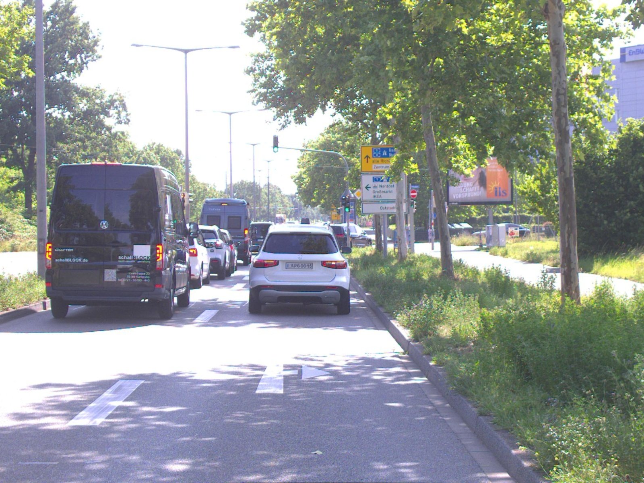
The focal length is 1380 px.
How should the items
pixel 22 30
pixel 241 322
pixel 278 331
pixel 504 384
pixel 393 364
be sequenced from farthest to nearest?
pixel 22 30 → pixel 241 322 → pixel 278 331 → pixel 393 364 → pixel 504 384

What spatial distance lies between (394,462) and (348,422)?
1.87 m

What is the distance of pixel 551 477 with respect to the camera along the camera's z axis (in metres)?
7.83

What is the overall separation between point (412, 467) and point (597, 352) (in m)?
2.34

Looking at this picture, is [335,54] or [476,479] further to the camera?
[335,54]

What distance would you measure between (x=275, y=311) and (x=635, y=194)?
26195mm

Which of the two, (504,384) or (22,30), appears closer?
(504,384)

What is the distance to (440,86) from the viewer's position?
32839 mm

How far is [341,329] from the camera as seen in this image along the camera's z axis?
21.2 m

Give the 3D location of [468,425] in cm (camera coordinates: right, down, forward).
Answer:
(116, 145, 1091)

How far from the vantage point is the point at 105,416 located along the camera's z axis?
36.8 ft

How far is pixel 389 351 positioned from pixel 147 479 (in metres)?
9.31

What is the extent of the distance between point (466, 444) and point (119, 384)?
4.64 metres

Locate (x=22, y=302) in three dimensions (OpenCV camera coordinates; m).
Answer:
(-4.94, 1.01, 22.74)

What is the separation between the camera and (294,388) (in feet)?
43.9

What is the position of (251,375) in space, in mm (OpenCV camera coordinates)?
(-732, 1393, 14409)

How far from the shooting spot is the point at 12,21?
49.5m

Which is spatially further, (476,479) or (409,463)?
(409,463)

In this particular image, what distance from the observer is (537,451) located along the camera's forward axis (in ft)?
28.7

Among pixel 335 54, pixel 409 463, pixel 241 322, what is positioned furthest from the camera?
pixel 335 54

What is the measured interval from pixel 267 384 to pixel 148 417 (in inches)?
102

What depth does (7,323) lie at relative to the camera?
2123cm

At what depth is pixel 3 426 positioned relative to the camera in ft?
34.8
